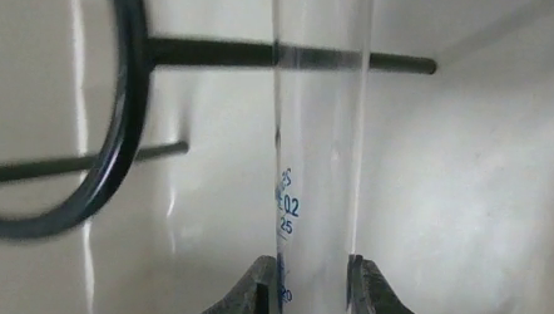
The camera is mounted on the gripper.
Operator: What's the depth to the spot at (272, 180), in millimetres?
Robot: 232mm from the camera.
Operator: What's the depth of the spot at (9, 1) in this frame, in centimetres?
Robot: The depth is 18.6cm.
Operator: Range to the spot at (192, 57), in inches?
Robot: The camera is 3.8in from the spot at (192, 57).
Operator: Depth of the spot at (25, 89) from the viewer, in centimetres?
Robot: Around 19.8cm.
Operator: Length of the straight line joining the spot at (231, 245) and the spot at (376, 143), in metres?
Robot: It's about 0.084m.
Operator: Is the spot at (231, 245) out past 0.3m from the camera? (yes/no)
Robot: no
